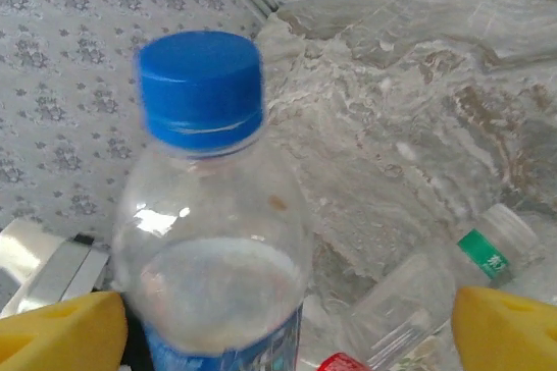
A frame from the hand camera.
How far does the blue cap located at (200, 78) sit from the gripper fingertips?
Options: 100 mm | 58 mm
58 mm
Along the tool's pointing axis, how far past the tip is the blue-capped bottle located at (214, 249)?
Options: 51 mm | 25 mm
25 mm
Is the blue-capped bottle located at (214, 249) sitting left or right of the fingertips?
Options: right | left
left
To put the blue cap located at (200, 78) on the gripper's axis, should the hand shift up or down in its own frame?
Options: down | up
up
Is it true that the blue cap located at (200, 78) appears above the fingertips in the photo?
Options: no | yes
yes
